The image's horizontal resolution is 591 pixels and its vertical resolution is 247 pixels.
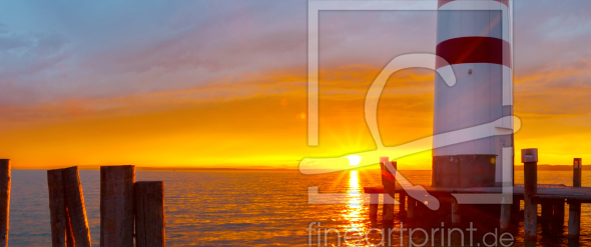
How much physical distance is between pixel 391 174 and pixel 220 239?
23.1 feet

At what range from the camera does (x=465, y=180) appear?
17.3 meters

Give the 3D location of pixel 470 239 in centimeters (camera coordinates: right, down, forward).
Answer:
(582, 386, 1663)

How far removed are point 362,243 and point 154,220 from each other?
12.6 meters

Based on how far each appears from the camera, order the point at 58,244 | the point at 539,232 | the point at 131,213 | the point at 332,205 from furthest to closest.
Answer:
the point at 332,205 → the point at 539,232 → the point at 58,244 → the point at 131,213

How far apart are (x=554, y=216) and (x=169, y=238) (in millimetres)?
14160

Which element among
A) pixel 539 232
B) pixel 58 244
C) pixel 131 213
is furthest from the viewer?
pixel 539 232

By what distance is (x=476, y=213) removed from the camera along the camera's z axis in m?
18.1

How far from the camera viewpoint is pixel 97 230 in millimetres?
23773

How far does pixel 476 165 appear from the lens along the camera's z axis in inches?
675

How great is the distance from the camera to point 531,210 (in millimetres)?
15635

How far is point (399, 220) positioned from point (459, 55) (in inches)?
364

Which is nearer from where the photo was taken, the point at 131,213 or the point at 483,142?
the point at 131,213

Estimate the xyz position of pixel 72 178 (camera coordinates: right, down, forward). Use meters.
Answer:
(-3.02, 0.78, 8.35)

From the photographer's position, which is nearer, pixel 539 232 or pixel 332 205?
pixel 539 232

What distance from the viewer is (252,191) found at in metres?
58.8

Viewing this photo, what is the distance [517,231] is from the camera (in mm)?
18084

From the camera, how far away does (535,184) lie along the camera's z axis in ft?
51.2

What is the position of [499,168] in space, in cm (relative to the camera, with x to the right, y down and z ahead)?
(714, 158, 1735)

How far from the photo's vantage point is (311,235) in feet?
65.8

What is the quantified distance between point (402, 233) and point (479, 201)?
341 cm

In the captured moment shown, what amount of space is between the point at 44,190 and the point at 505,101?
56.6 metres

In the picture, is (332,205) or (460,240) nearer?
(460,240)
